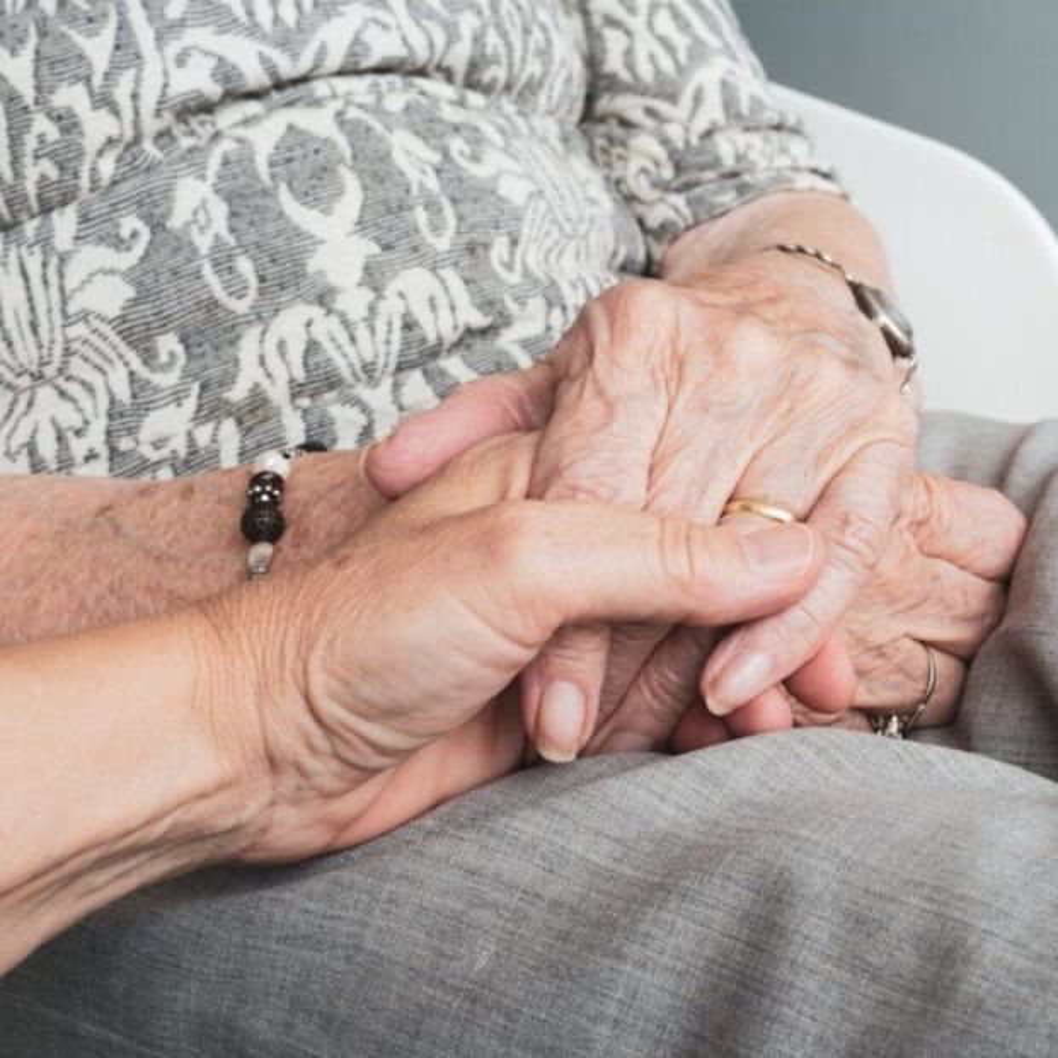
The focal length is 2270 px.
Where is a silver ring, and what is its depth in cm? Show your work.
Location: (915, 713)
Endpoints: (885, 736), (936, 658)
Span in the image = sqrt((936 - 885)^2 + (736 - 658)^2) = 93 px
True span ≈ 2.2 cm
Depth = focal length * true span / span in the image = 2270 * 2.2 / 93 = 53.7 cm
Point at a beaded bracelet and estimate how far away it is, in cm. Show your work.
Location: (268, 505)
Endpoints: (251, 580), (285, 448)
Span in the image = sqrt((285 - 251)^2 + (580 - 448)^2) = 136 px
True span ≈ 3.0 cm
Depth = focal length * true span / span in the image = 2270 * 3.0 / 136 = 50.1 cm
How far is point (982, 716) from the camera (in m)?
0.507
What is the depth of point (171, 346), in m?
0.545
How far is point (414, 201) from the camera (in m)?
0.569
